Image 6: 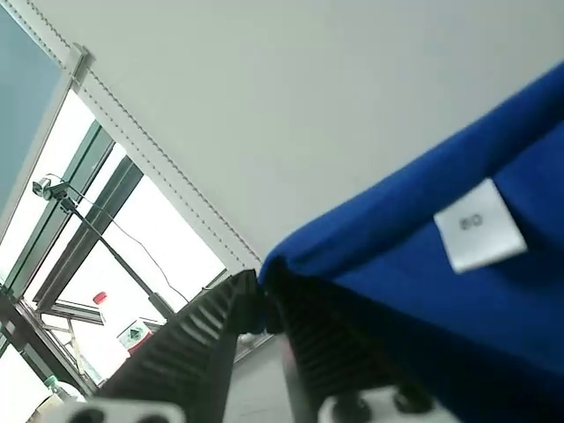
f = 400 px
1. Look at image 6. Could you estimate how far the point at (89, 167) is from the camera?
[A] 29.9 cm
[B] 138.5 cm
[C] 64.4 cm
B
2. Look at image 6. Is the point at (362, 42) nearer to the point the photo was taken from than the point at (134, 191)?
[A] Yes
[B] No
A
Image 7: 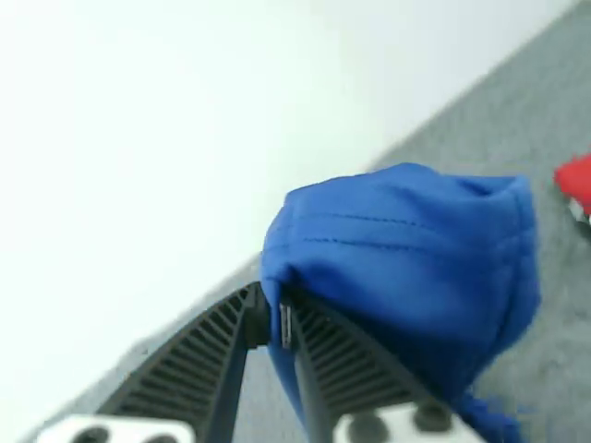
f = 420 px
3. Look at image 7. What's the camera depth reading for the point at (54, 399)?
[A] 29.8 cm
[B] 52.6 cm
B
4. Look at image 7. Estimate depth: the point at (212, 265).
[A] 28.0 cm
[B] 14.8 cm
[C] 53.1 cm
C
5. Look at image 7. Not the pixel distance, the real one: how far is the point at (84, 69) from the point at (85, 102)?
3.1 cm
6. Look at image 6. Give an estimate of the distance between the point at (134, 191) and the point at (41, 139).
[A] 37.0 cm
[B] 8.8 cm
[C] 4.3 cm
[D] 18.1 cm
A
